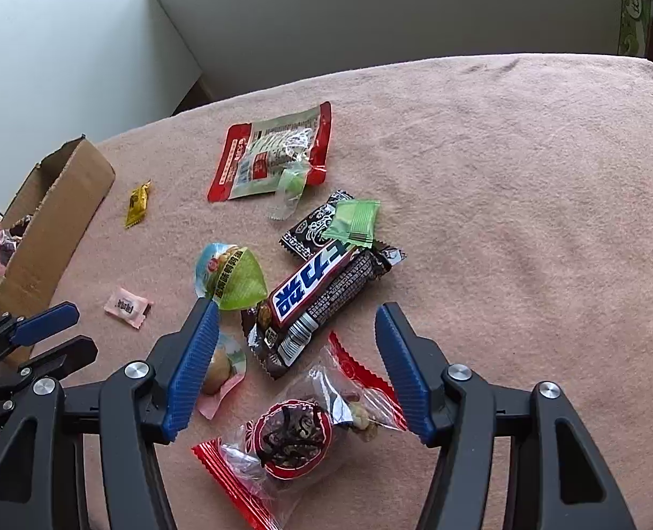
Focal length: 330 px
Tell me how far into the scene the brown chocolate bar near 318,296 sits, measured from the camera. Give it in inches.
Looks like 6.0 inches.

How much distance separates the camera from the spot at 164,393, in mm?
It's roughly 70 millimetres from the lens.

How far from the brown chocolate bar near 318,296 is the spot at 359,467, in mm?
Best guess: 82 millimetres.

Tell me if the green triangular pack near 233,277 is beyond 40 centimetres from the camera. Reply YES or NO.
NO

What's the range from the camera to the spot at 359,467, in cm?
It's roughly 12.4 centimetres from the lens.

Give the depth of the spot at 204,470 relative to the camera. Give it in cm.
The depth is 13.8 centimetres.

